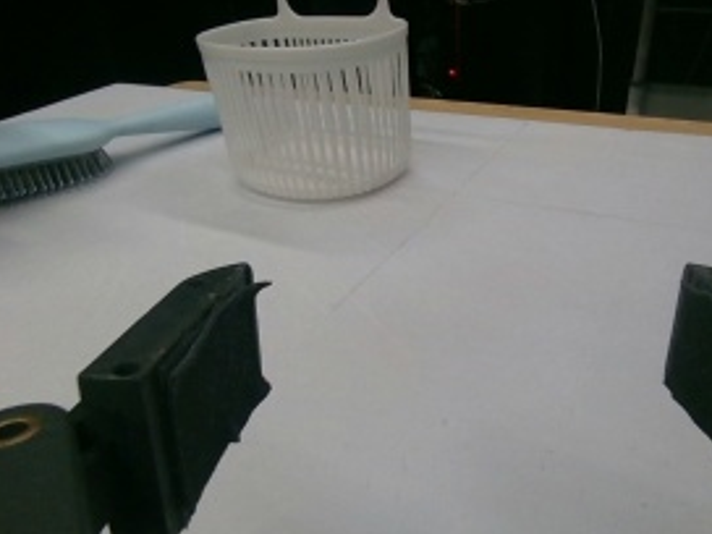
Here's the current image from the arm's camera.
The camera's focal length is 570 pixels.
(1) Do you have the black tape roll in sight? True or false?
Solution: False.
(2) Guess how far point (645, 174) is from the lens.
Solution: 34.9 cm.
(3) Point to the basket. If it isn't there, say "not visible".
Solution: (310, 92)
